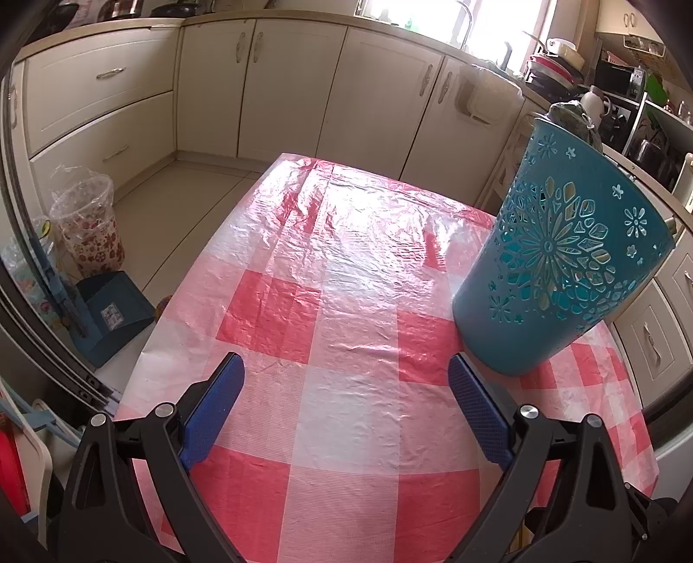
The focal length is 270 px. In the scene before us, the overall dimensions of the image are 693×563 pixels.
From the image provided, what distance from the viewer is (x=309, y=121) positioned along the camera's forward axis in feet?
3.041

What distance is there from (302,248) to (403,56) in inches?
37.78

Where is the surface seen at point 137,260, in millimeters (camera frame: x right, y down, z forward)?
(-647, -66, 650)

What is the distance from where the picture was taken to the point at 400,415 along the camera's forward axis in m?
0.133

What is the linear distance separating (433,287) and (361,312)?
0.247 feet

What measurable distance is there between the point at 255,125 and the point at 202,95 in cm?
31.1

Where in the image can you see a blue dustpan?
[108,312]

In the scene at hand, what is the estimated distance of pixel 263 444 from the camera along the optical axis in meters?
0.104

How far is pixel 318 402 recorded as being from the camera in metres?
0.128

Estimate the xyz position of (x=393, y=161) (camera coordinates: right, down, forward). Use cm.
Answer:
(20.1, -49.4, 100.6)

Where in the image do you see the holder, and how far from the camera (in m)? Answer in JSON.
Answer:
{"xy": [563, 268], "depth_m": 0.104}

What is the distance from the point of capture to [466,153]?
0.915 m

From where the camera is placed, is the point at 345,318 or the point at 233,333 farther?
the point at 345,318

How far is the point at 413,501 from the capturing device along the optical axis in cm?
9.8

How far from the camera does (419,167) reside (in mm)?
1004

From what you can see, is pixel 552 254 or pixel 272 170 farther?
pixel 272 170

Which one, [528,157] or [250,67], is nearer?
[528,157]

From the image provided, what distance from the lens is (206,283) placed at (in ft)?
0.505

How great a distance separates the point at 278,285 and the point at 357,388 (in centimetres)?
8.3
